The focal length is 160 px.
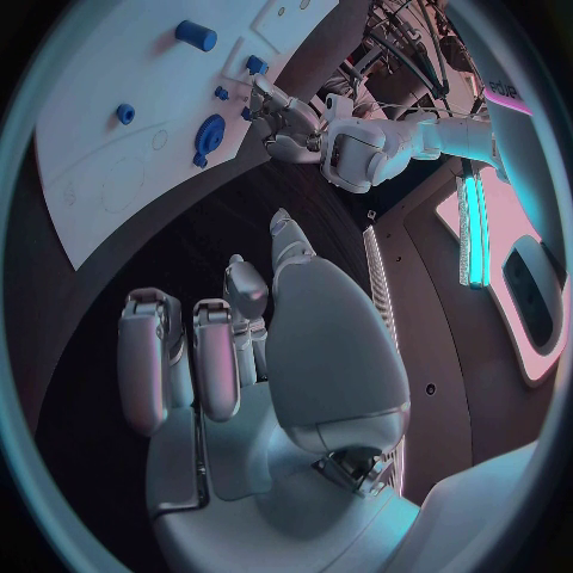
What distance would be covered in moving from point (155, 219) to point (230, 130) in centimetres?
20.3

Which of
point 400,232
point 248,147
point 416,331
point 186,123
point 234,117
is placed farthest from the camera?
point 400,232

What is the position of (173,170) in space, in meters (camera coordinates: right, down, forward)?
(-0.172, -0.147, 0.196)

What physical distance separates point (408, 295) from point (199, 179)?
6.258ft

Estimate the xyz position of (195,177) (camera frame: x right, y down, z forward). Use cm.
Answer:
(-18.2, -18.2, 27.9)

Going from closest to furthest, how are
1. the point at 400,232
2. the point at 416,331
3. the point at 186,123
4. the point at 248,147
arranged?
the point at 186,123, the point at 248,147, the point at 416,331, the point at 400,232

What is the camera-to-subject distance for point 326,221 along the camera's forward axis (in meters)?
1.63

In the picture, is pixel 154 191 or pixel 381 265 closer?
pixel 154 191

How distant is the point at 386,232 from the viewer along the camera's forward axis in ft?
6.89

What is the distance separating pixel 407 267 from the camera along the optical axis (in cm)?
155.8

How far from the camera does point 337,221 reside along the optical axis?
1.86 metres

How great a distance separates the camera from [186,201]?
0.31m

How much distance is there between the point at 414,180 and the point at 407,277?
62.20 inches

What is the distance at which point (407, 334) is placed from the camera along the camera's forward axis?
1237 millimetres

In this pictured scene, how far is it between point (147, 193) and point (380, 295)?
6.948 ft

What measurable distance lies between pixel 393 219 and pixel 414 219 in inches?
14.90

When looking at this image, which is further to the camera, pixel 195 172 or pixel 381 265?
pixel 381 265

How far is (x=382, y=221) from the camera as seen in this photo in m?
2.25

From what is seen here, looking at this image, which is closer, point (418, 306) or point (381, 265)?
point (418, 306)

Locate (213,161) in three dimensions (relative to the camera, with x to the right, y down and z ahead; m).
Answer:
(-0.150, -0.216, 0.292)

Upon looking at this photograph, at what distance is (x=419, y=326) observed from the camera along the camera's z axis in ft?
3.85

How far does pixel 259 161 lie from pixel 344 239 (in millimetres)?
1500

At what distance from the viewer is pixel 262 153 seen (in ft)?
1.78
